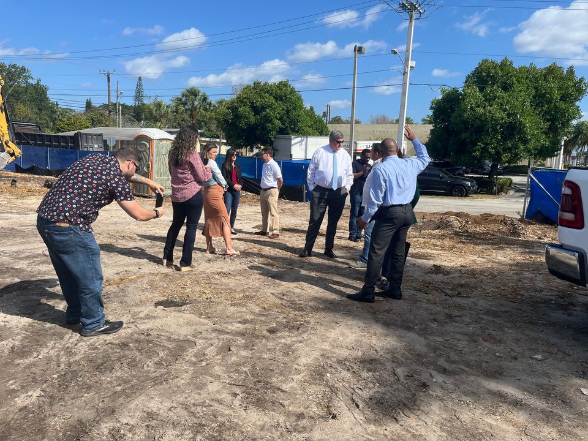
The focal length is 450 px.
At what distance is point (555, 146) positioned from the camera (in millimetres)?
28562

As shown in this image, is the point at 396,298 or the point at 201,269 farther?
the point at 201,269

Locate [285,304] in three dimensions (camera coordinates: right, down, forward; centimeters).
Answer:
(-9, 88, 470)

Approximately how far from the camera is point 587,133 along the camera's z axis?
175 feet

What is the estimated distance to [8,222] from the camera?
30.2ft

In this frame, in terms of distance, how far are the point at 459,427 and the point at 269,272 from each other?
358 centimetres

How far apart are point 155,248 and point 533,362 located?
542 centimetres

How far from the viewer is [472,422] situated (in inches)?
108

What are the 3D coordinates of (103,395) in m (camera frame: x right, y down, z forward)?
(-1.23, 1.12, 2.87)

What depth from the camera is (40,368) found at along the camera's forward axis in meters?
3.21

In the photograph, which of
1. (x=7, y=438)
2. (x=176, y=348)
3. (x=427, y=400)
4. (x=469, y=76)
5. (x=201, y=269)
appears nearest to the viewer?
(x=7, y=438)

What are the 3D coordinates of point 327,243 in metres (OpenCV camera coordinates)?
(0.51, 0.35, 6.86)

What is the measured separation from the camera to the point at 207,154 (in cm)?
712

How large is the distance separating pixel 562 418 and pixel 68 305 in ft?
12.6

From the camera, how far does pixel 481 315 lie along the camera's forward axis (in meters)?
4.62

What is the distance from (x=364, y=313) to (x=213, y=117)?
4216 cm

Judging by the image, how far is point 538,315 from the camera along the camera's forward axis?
467cm

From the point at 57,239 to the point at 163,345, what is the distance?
1163mm

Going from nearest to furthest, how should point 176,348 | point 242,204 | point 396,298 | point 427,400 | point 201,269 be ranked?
point 427,400 < point 176,348 < point 396,298 < point 201,269 < point 242,204

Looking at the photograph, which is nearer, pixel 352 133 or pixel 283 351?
pixel 283 351

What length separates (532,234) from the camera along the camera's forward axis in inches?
379

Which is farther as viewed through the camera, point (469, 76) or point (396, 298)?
point (469, 76)

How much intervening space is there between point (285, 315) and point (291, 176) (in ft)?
37.1
